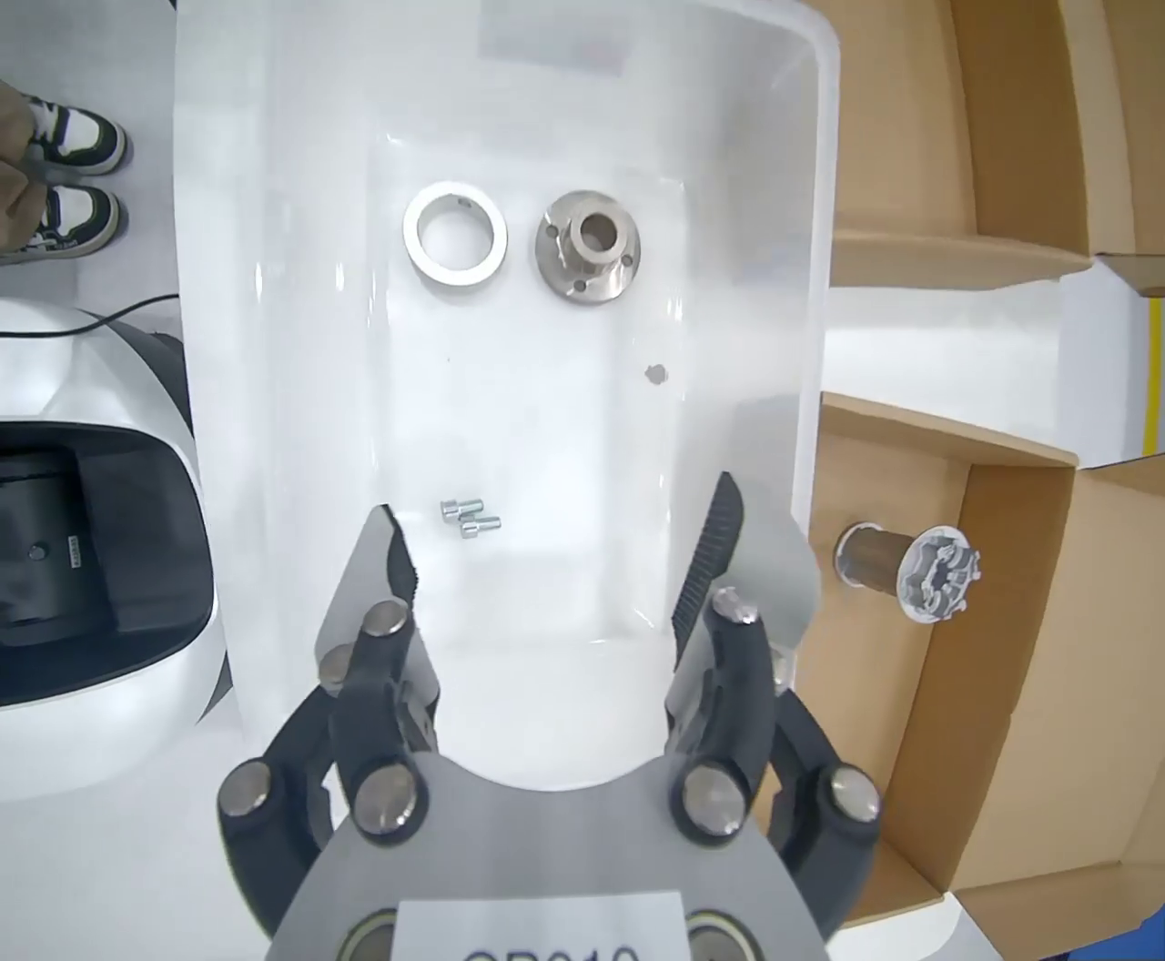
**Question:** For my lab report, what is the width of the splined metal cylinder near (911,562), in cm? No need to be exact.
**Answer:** Maybe 5 centimetres.

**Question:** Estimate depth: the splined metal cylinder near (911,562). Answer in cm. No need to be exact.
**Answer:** 25 centimetres, roughly.

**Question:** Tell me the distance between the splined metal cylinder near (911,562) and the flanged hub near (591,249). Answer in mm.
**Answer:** Approximately 247 millimetres.

